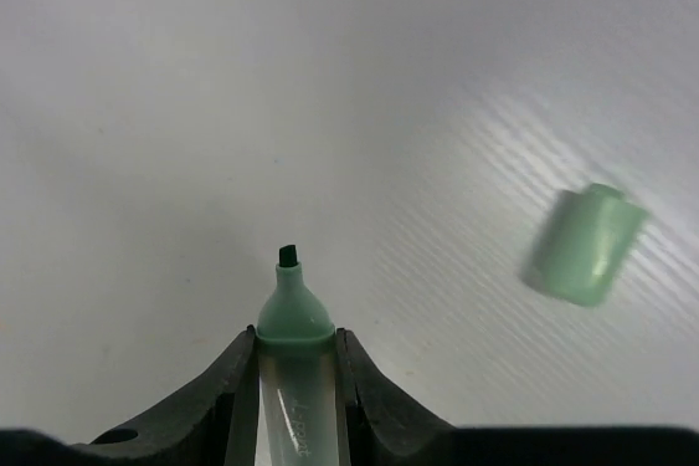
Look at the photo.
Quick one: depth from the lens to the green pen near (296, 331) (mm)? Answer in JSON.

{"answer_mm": 145}

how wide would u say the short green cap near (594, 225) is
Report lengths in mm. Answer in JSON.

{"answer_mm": 32}

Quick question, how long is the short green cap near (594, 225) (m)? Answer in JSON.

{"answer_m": 0.046}

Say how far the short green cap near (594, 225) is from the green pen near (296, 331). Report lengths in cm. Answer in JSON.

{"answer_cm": 12.5}

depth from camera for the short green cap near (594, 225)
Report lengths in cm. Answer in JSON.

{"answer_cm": 18.7}

